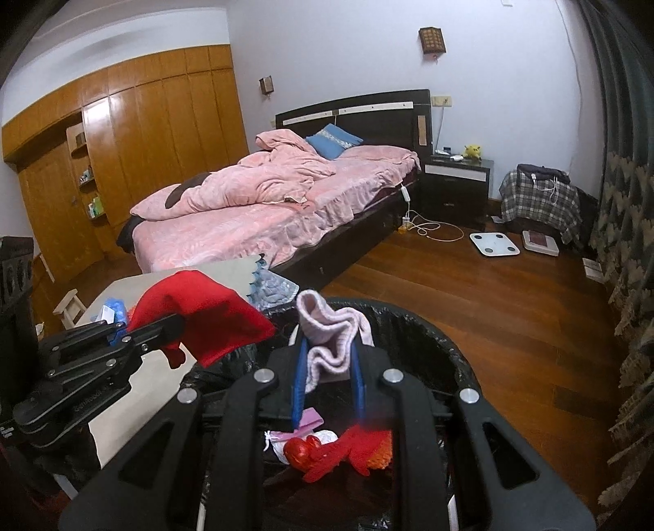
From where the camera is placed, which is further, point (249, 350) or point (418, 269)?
point (418, 269)

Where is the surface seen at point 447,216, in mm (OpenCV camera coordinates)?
(871, -375, 1661)

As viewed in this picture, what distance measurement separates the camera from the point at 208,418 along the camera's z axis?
6.2 cm

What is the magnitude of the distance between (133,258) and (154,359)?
2.758m

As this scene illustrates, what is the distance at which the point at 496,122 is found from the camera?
1.319 meters

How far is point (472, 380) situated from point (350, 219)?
1.151 meters

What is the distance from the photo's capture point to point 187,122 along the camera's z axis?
8.403ft

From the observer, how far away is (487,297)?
1008mm

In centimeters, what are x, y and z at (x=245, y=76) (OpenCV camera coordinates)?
(-118.7, -274.5, 266.8)

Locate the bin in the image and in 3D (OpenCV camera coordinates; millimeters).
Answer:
[454,360], at (141, 103, 242)

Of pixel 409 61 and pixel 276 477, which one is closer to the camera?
pixel 276 477

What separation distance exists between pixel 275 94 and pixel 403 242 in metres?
2.519

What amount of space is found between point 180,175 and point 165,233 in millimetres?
2346

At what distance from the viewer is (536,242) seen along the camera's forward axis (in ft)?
4.007

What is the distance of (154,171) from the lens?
2.460 m

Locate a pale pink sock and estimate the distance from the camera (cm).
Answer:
(331, 339), 11.6 cm

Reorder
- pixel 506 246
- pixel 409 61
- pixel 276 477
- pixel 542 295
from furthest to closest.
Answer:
pixel 409 61
pixel 506 246
pixel 542 295
pixel 276 477

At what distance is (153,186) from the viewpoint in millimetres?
2518

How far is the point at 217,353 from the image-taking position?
0.602 feet

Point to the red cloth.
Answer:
[200,315]
